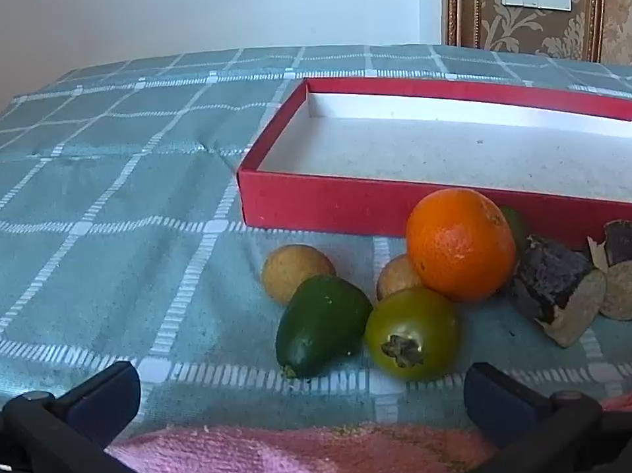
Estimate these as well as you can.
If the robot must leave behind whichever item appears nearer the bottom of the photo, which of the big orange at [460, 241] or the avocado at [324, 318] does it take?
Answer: the big orange
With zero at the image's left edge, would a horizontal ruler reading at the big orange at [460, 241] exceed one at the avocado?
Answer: yes
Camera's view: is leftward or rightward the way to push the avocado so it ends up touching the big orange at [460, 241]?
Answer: rightward
